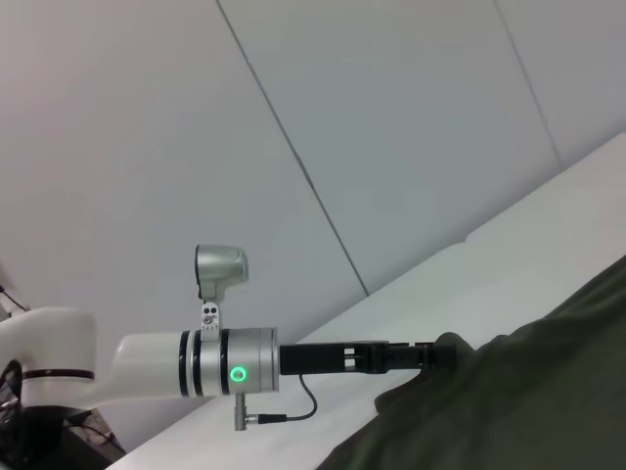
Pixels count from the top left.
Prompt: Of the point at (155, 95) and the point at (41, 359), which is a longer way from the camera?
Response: the point at (155, 95)

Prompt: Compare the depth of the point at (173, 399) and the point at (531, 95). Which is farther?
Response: the point at (531, 95)

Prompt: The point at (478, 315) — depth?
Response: 63.2 cm

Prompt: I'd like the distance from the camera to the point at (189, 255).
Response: 79.5 cm

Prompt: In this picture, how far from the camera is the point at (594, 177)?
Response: 84.0 cm

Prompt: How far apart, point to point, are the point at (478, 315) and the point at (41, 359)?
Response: 42.0 cm

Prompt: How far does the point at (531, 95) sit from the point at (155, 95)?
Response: 57.3 cm

